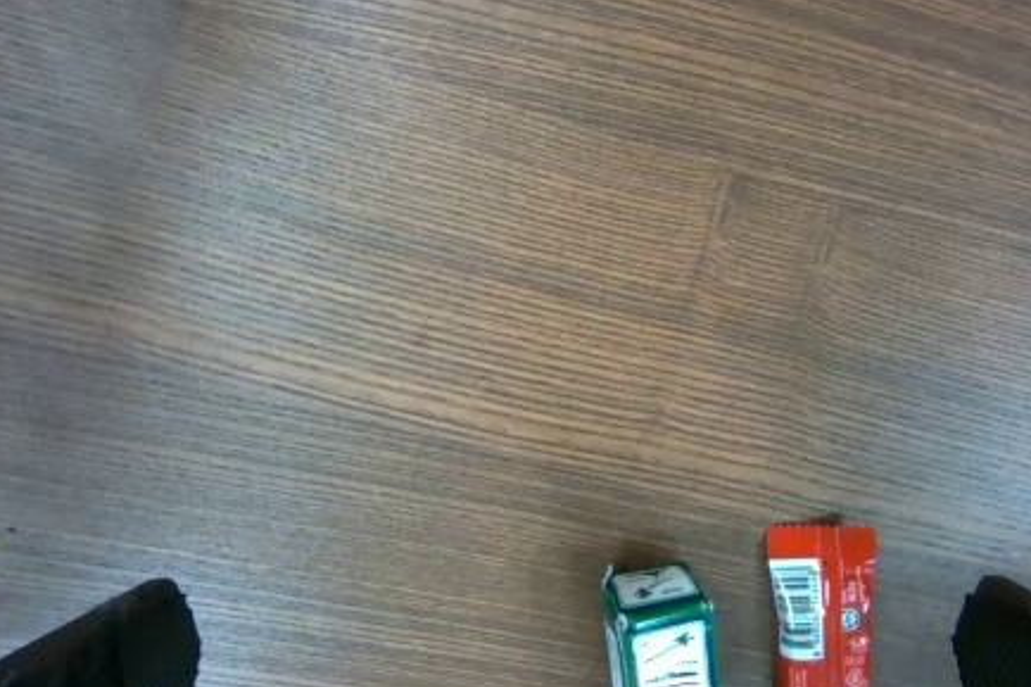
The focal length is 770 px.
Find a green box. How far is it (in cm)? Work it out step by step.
Pixel: (661, 616)
Edge pixels: (611, 676), (716, 667)
Apparent size = √((716 − 611)² + (676 − 667)²) = 105 px
Actual size ≈ 3.1 cm
Distance = focal length × actual size ÷ apparent size = 770 × 3.1 ÷ 105 = 22.7 cm
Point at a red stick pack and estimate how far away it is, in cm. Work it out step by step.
Pixel: (820, 552)
Edge pixels: (780, 650), (870, 650)
Apparent size = 870 − 780 = 90 px
Actual size ≈ 3.0 cm
Distance = focal length × actual size ÷ apparent size = 770 × 3.0 ÷ 90 = 25.7 cm
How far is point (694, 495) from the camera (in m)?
0.25
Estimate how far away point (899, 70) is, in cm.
23.9
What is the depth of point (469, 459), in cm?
23.9
